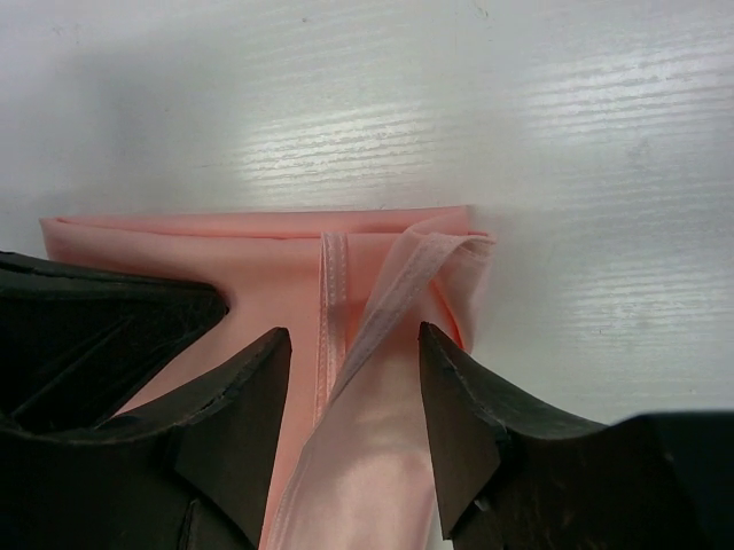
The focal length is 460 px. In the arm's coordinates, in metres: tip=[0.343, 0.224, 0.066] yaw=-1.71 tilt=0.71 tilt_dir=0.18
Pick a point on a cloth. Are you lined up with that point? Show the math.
Cloth: pixel (352, 280)
Going straight down, the gripper lands at: (363, 325)
Gap right in the picture ≈ -0.009 m
Gap up in the picture ≈ 0.014 m
Picture right, in the arm's axes = (cos(yaw), sin(yaw)) = (cos(-1.71), sin(-1.71)) = (-0.139, -0.990)
Picture up, in the arm's axes = (-sin(yaw), cos(yaw)) = (0.990, -0.139)
Move = gap right × picture right + gap up × picture up = -0.009 × (-0.139, -0.990) + 0.014 × (0.990, -0.139) = (0.015, 0.007) m
New position = tip + move = (0.343, 0.224) + (0.015, 0.007) = (0.358, 0.231) m
Length of the move = √(0.015² + 0.007²) = 0.017 m
Lined up (within 0.02 m)? 0.017 < 0.02, so yes
